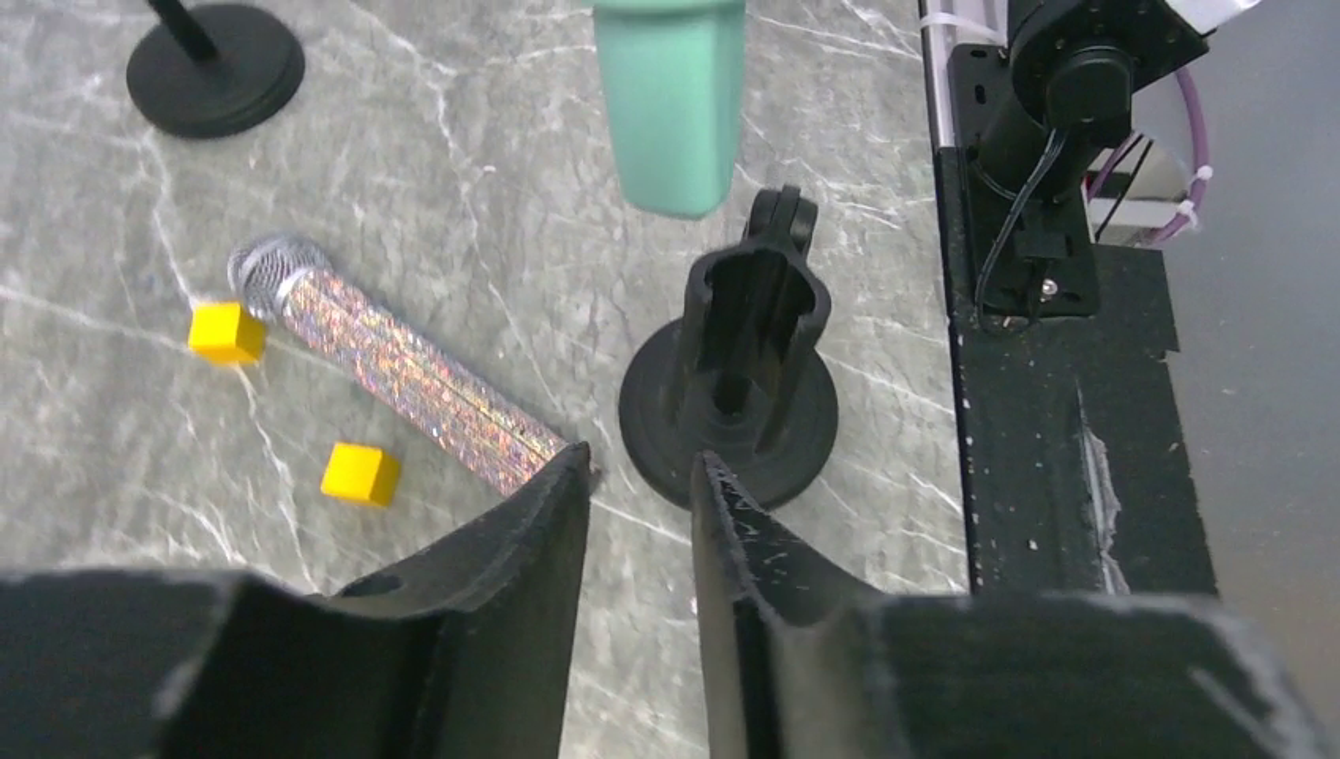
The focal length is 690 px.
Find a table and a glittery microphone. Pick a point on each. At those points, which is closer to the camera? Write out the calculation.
Table: pixel (474, 160), depth ~ 43.2 cm
Glittery microphone: pixel (403, 380), depth ~ 33.5 cm
Comparison: 33.5 < 43.2
Closer: glittery microphone
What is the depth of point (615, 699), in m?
0.317
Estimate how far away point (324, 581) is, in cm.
33.7
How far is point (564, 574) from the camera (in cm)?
10.9
